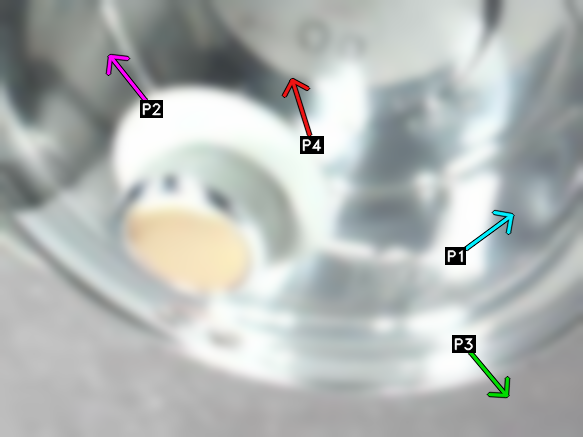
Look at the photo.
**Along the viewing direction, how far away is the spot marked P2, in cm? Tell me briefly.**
Roughly 41.5 cm from the viewpoint.

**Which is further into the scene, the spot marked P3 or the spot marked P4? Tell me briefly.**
It's the spot marked P3.

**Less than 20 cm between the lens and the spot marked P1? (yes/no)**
no

